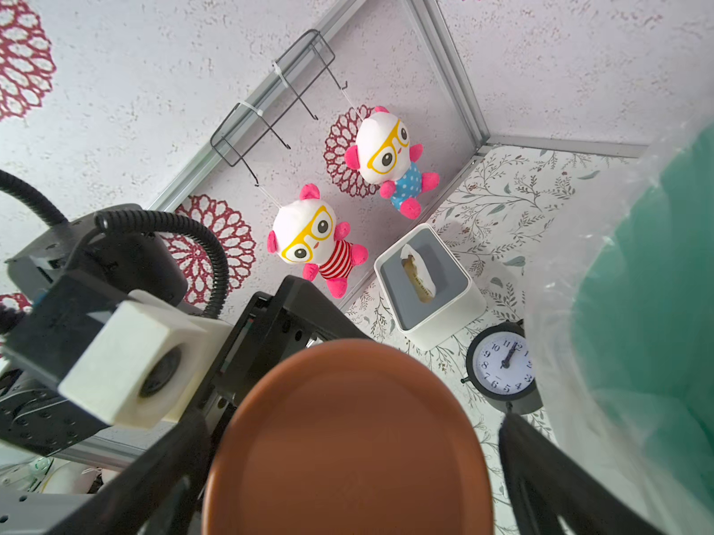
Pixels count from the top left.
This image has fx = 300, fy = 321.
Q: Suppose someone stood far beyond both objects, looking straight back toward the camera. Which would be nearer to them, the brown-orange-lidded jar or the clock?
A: the clock
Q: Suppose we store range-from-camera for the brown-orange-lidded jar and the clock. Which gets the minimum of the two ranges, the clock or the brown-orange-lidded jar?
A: the brown-orange-lidded jar
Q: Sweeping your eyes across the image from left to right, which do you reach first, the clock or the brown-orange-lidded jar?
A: the brown-orange-lidded jar
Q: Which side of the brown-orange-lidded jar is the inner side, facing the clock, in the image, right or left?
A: right
